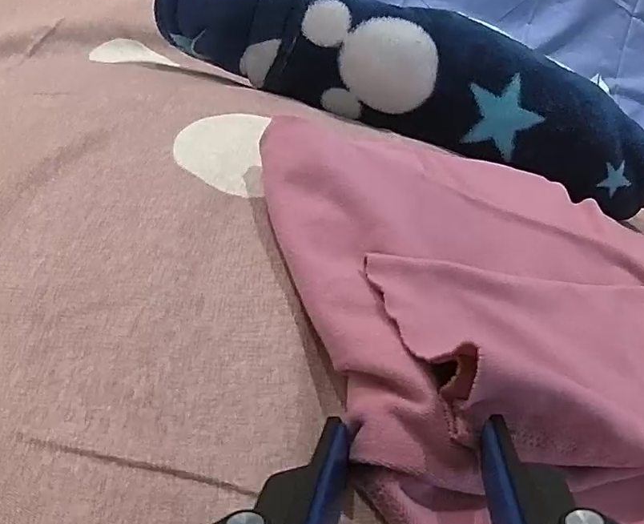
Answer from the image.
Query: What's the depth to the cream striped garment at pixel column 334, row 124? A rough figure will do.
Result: cream striped garment not found
Query: what is distance of pixel column 344, row 397 to the camera
A rough figure will do.
Result: around 13 centimetres
Query: Find the spotted bedspread and give the pixel.
Result: column 22, row 267
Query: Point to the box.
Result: not in frame
Query: Point to a pink garment, then give the depth in cm.
Result: column 583, row 331, 16 centimetres
